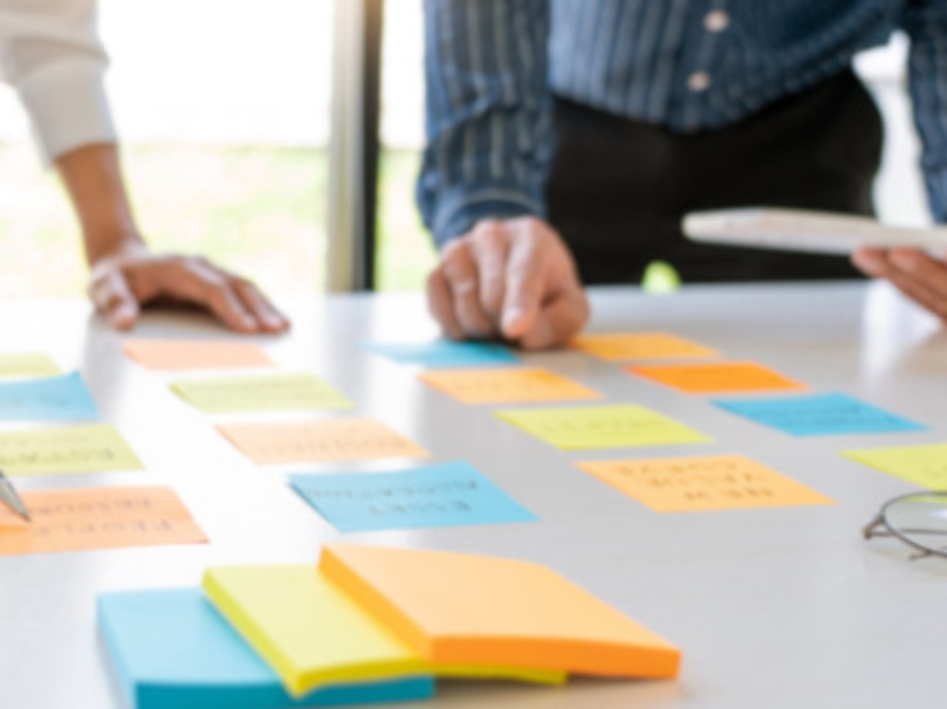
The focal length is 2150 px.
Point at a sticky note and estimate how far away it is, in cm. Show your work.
Pixel: (497, 612)
Endpoints: (318, 566), (681, 662)
Size in the image = √((681 - 318)² + (662 - 566)²) = 375 px
Actual size ≈ 9.4 cm
Depth = focal length × actual size / size in the image = 2150 × 9.4 / 375 = 53.9 cm
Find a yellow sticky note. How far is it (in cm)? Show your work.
Pixel: (703, 482)
Endpoints: (576, 463), (833, 501)
Size in the image = √((833 - 576)² + (501 - 463)²) = 260 px
Actual size ≈ 8.4 cm
Depth = focal length × actual size / size in the image = 2150 × 8.4 / 260 = 69.5 cm
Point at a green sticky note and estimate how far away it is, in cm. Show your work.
Pixel: (601, 426)
Endpoints: (495, 416), (710, 438)
Size in the image = √((710 - 495)² + (438 - 416)²) = 216 px
Actual size ≈ 7.7 cm
Depth = focal length × actual size / size in the image = 2150 × 7.7 / 216 = 76.6 cm
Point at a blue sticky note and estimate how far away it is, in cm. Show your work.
Pixel: (409, 499)
Endpoints: (293, 486), (535, 516)
Size in the image = √((535 - 293)² + (516 - 486)²) = 244 px
Actual size ≈ 7.5 cm
Depth = focal length × actual size / size in the image = 2150 × 7.5 / 244 = 66.1 cm
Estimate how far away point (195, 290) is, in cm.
96.7
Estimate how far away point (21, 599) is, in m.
0.578
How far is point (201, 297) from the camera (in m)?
0.964
